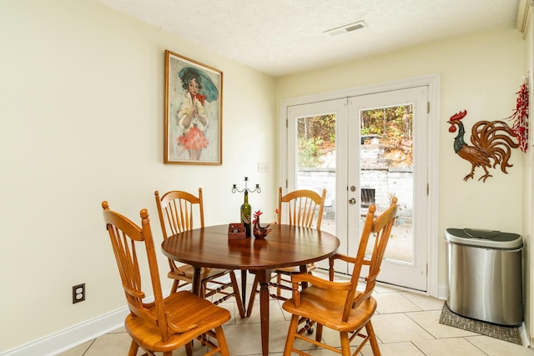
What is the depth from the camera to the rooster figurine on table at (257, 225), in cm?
211.1
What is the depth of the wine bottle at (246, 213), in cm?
219.3
